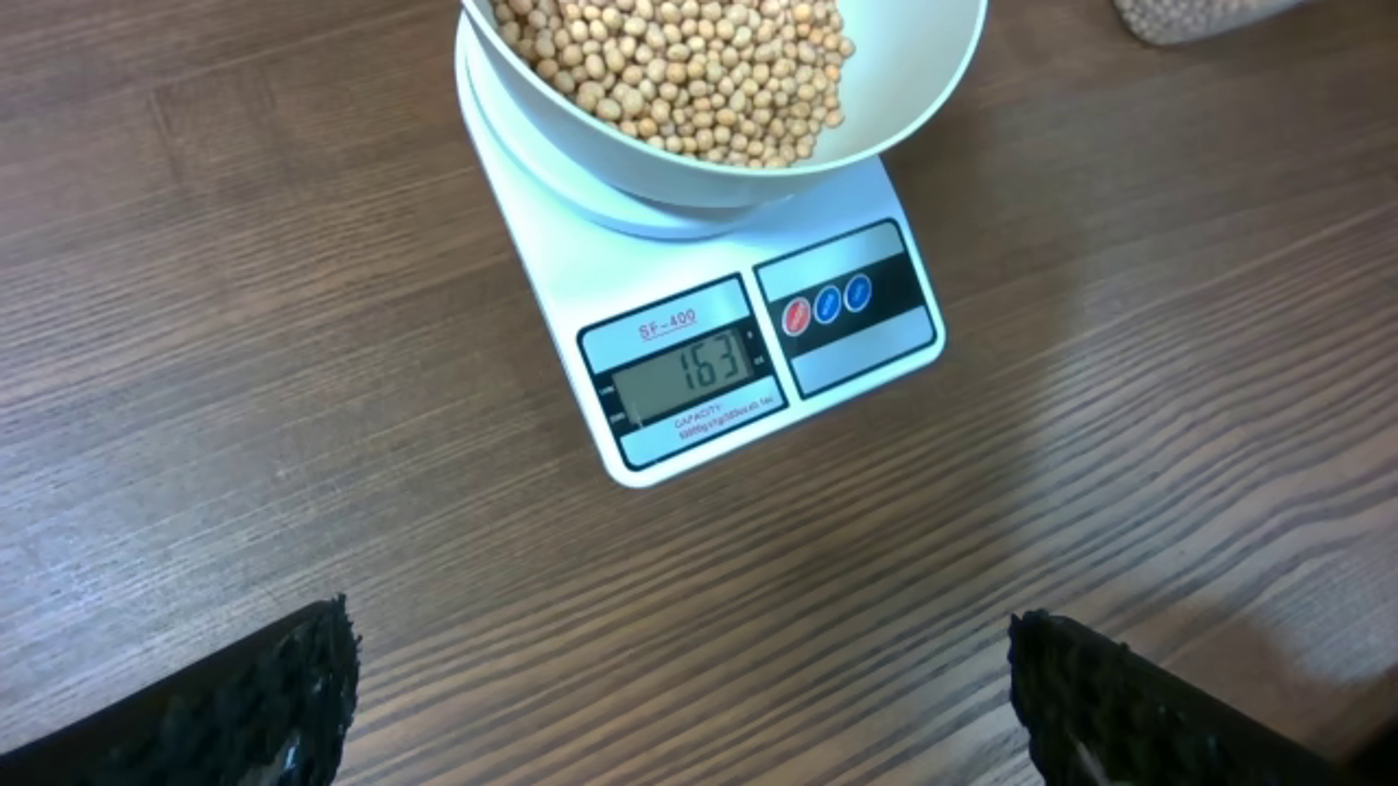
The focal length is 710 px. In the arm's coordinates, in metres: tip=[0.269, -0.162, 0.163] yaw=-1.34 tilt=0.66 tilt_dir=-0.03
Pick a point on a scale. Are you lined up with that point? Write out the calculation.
Scale: at (735, 317)
Where the gripper would land if lowered vertically: (601, 567)
Error right in the picture ≈ 0.045 m
Error up in the picture ≈ 0.093 m
Picture right, in the arm's axes = (cos(yaw), sin(yaw)) = (cos(-1.34), sin(-1.34)) = (0.229, -0.973)
Picture up, in the arm's axes = (-sin(yaw), cos(yaw)) = (0.973, 0.229)
Move = error right × picture right + error up × picture up = 0.045 × (0.229, -0.973) + 0.093 × (0.973, 0.229) = (0.101, -0.022) m
Goal = tip + move = (0.269, -0.162) + (0.101, -0.022) = (0.370, -0.184) m
Distance to move = √(0.101² + (-0.022)²) = 0.103 m
Lined up (within 0.02 m)? 0.103 ≥ 0.02, so no
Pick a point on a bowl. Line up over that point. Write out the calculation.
Bowl: at (914, 36)
Where the gripper would land if lowered vertically: (601, 567)
Error right in the picture ≈ 0.093 m
Error up in the picture ≈ 0.181 m
Picture right, in the arm's axes = (cos(yaw), sin(yaw)) = (cos(-1.34), sin(-1.34)) = (0.229, -0.973)
Picture up, in the arm's axes = (-sin(yaw), cos(yaw)) = (0.973, 0.229)
Move = error right × picture right + error up × picture up = 0.093 × (0.229, -0.973) + 0.181 × (0.973, 0.229) = (0.197, -0.049) m
Goal = tip + move = (0.269, -0.162) + (0.197, -0.049) = (0.466, -0.211) m
Distance to move = √(0.197² + (-0.049)²) = 0.203 m
Lined up before moving (within 0.02 m)? 0.203 ≥ 0.02, so no
